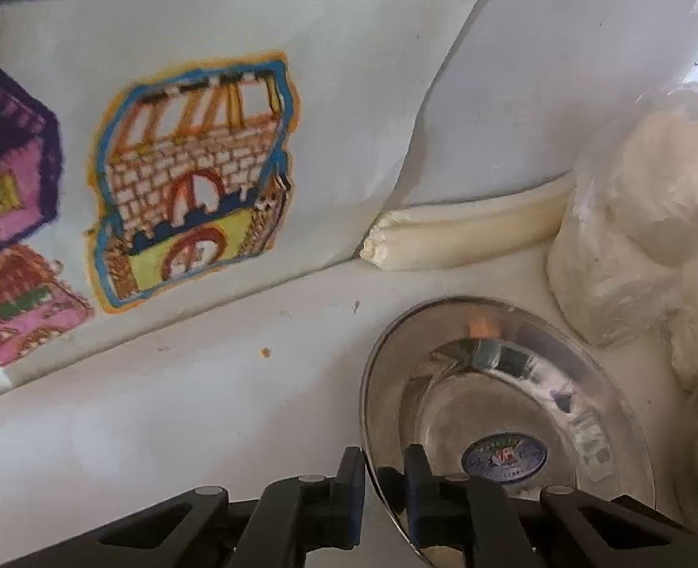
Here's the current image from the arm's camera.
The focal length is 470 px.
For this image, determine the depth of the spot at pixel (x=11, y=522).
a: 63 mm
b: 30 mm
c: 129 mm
c: 129 mm
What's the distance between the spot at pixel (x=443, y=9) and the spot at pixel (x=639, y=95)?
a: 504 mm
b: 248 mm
b: 248 mm
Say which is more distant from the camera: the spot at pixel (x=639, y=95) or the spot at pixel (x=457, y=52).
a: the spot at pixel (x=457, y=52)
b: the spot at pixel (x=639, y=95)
b: the spot at pixel (x=639, y=95)
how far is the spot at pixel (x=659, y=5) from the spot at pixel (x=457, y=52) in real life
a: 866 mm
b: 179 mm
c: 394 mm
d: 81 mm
b: 179 mm
